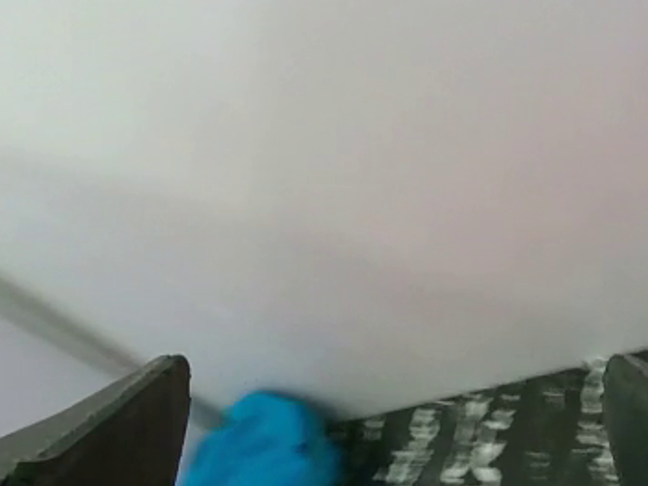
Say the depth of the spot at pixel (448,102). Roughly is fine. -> Around 19 in.
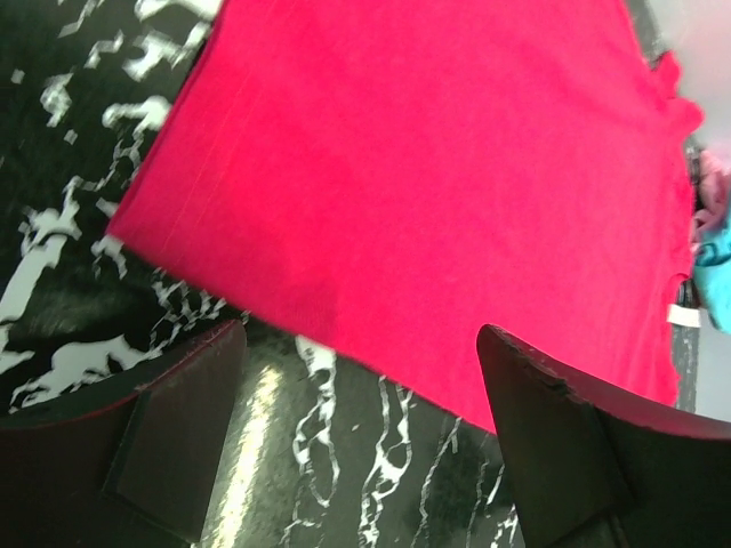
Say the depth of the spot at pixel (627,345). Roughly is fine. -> Around 18 in.
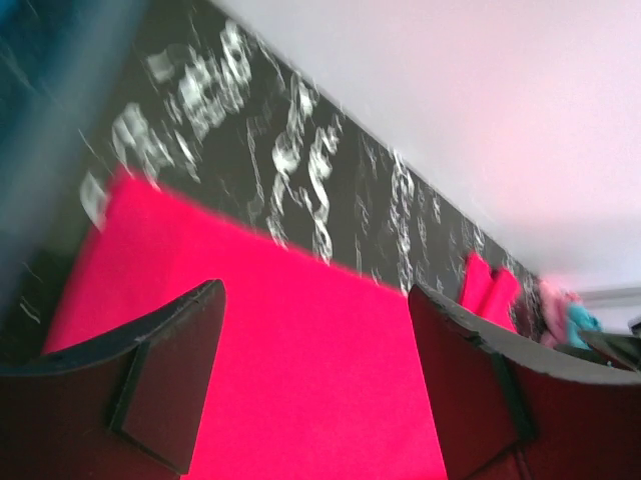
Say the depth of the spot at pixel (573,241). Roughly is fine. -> Around 25 in.
